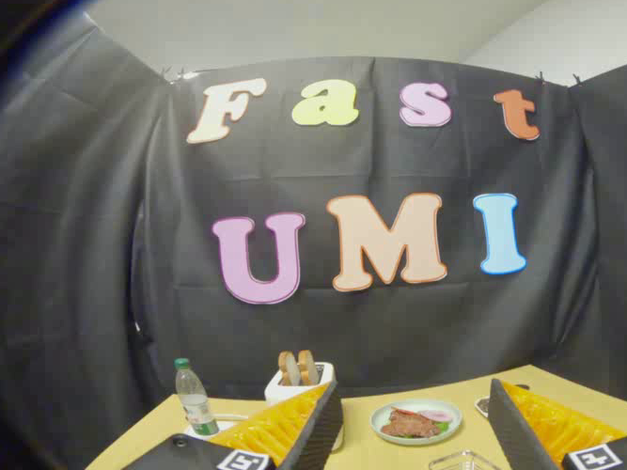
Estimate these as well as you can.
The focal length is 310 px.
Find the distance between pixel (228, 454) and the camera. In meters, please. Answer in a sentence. Pixel (228, 454) lies at roughly 0.069 m from the camera.
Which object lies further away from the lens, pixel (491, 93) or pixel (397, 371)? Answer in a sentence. Of pixel (491, 93) and pixel (397, 371), the more distant from the viewpoint is pixel (491, 93).
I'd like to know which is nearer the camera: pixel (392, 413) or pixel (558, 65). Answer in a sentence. In the depth comparison of pixel (392, 413) and pixel (558, 65), the closer one is pixel (392, 413).
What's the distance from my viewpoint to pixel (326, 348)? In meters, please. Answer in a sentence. The camera sees pixel (326, 348) at a depth of 0.871 m.
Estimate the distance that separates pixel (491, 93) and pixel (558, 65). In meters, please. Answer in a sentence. From pixel (491, 93) to pixel (558, 65) it is 0.574 m.
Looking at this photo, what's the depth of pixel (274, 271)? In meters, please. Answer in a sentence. Along the camera's viewing axis, pixel (274, 271) is 0.935 m out.
